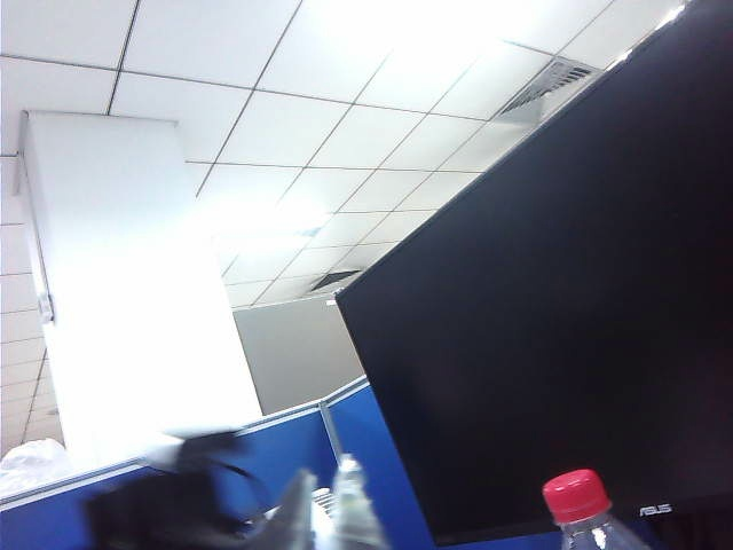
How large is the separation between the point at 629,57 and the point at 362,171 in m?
3.129

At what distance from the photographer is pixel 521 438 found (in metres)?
0.552

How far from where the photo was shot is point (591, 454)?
1.634ft

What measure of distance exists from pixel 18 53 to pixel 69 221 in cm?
62.3

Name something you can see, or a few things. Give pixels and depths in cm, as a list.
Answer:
- cap [575, 496]: 24.5 cm

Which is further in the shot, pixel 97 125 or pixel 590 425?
pixel 97 125

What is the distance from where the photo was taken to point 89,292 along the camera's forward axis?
72.49 inches

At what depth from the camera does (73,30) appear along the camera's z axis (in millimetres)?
1882

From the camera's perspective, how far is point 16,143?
221.3 cm

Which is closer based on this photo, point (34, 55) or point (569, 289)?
point (569, 289)

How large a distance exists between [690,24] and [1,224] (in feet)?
9.560

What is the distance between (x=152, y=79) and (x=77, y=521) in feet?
6.382

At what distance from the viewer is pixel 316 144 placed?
3061mm

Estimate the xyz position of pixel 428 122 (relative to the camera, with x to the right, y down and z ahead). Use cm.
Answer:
(35.2, -95.2, 328.3)

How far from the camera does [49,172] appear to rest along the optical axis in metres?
2.001

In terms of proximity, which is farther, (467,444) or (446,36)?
(446,36)

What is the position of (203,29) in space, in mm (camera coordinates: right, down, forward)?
(-678, -974, 2090)

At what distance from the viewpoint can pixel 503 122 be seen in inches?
141.73
